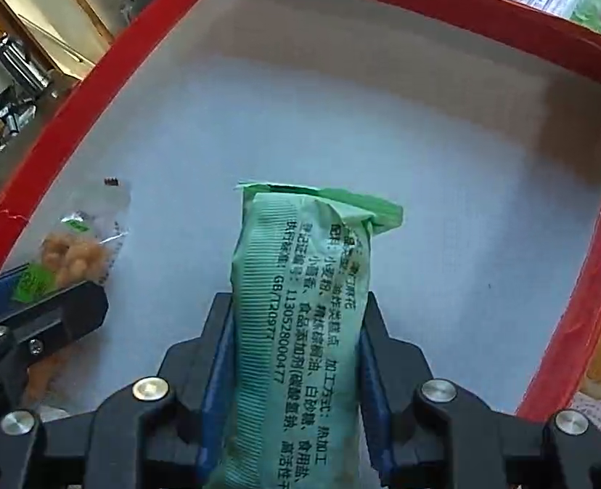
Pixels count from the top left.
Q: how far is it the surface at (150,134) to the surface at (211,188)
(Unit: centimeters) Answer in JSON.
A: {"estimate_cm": 4.4}
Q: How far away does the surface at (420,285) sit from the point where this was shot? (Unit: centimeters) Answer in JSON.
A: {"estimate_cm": 12.7}
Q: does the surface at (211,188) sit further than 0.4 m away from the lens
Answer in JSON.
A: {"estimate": false}
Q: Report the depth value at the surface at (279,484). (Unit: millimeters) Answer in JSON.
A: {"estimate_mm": 90}
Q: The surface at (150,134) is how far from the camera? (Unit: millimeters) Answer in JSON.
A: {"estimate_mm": 177}
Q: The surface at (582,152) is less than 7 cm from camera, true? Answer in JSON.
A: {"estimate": false}
